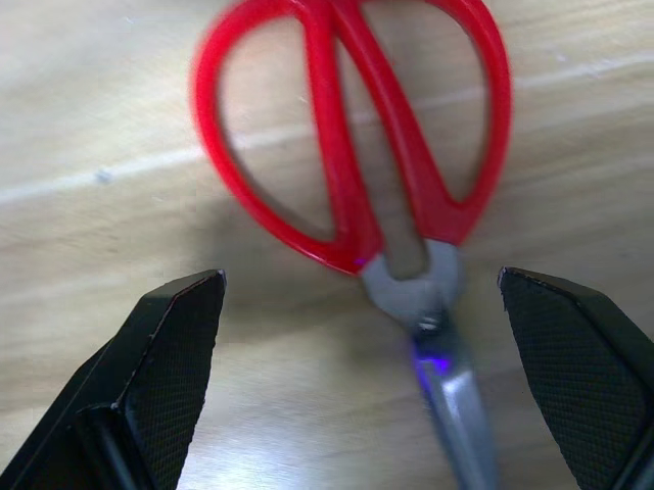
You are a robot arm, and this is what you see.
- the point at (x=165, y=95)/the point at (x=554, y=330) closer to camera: the point at (x=554, y=330)
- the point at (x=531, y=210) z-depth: 125 millimeters
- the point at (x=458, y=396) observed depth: 116 millimeters
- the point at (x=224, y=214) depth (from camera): 124 millimeters
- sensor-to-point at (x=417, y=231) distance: 124 millimeters
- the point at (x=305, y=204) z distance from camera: 125 millimeters
